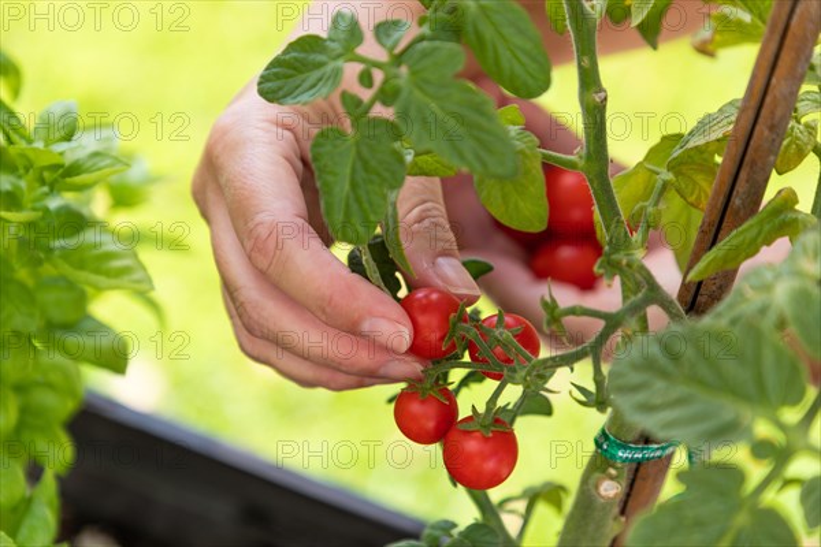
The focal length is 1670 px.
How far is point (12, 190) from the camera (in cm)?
70.9
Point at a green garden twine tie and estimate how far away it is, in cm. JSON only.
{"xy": [630, 449], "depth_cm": 60.1}
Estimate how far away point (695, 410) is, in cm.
43.5
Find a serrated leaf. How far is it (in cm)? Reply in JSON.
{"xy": [706, 380], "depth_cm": 43.6}
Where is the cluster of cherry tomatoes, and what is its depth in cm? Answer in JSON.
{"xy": [439, 402], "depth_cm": 60.9}
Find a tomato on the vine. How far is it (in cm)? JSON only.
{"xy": [480, 454], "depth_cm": 59.9}
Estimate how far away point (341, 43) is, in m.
0.516
